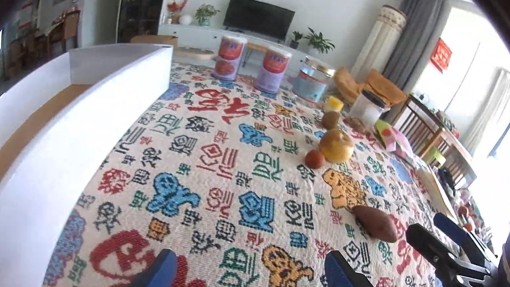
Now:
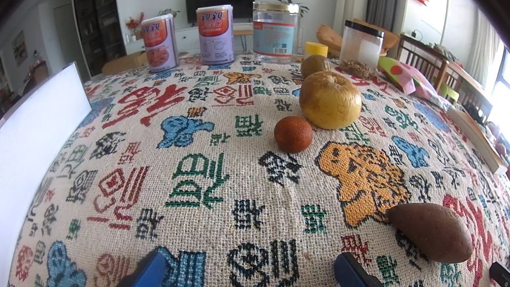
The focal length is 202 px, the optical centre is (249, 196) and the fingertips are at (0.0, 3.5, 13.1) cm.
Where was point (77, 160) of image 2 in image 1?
[171, 124]
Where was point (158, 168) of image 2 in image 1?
[244, 153]
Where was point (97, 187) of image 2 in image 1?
[200, 149]
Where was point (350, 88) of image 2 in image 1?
[349, 143]
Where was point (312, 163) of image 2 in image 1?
[320, 176]
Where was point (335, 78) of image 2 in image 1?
[343, 135]
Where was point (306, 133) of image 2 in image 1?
[321, 161]
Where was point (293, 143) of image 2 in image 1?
[314, 164]
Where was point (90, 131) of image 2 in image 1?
[175, 107]
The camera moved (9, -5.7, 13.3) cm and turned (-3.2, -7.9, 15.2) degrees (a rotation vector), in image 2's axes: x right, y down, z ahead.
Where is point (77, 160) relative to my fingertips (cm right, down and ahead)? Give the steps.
Same point in image 1: (171, 124)
Lens distortion: too large to triangulate
Depth ~ 17.1 cm
Right of the camera ~ -20.3 cm
Down from the camera ~ -4.2 cm
From the fingertips = (right, down, depth) - fingertips = (-20.3, -4.2, 17.1) - (0.0, 3.5, 13.1) = (-20.3, -7.7, 4.0) cm
Between the fingers? no
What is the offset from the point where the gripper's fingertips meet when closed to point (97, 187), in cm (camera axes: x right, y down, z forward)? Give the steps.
Same point in image 1: (200, 149)
Lens distortion: too large to triangulate
Depth ~ 14.7 cm
Right of the camera ~ -13.8 cm
Down from the camera ~ -0.8 cm
From the fingertips = (right, down, depth) - fingertips = (-13.8, -0.8, 14.7) - (0.0, 3.5, 13.1) = (-13.8, -4.3, 1.6) cm
Between the fingers? no
